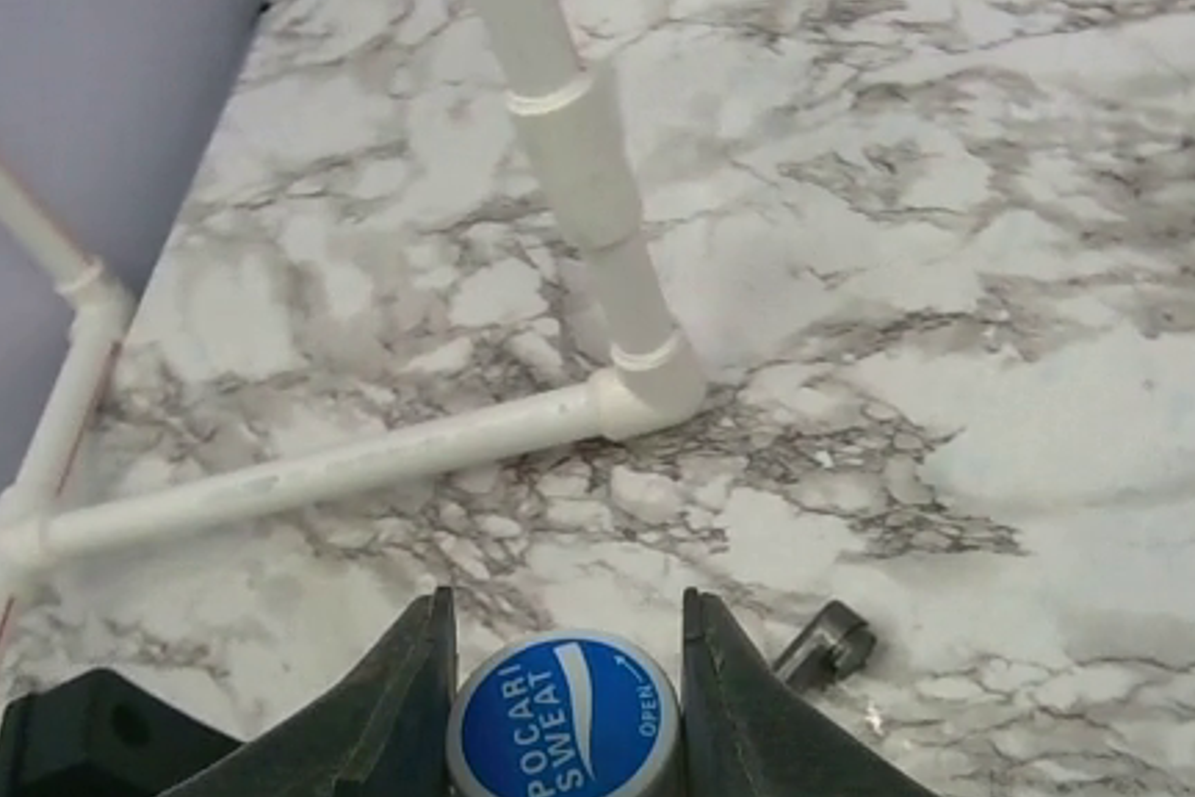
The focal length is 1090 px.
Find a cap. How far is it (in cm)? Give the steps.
Pixel: (568, 723)
Edges: (458, 792), (681, 775)
Span in pixels = sqrt((681 - 458)**2 + (792 - 775)**2) = 224 px
Actual span ~ 2.6 cm
Depth = focal length * actual span / span in pixels = 1090 * 2.6 / 224 = 12.7 cm
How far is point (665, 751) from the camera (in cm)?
12.8
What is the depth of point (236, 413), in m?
0.62
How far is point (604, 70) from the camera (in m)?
0.59
